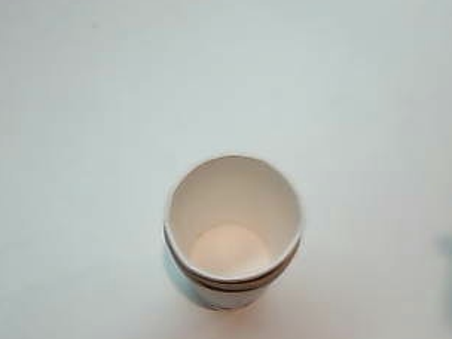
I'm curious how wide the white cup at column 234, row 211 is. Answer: Just about 3.0 inches.
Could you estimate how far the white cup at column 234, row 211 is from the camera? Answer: Looks like 16.6 inches.
